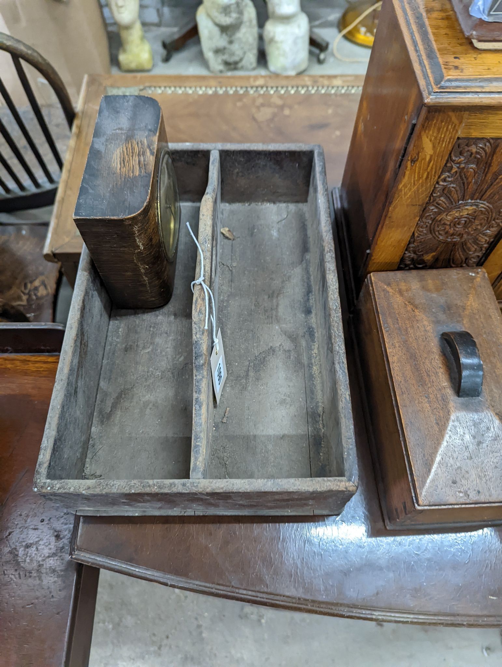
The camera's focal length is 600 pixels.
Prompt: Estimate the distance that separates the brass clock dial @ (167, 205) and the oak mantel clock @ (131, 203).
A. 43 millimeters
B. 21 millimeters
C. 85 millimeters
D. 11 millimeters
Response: C

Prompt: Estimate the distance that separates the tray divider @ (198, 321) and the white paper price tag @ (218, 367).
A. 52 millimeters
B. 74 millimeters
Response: A

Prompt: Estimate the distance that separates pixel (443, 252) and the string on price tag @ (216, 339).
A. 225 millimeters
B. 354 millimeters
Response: A

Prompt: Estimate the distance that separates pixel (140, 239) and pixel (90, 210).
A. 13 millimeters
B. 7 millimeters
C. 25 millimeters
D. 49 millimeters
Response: D

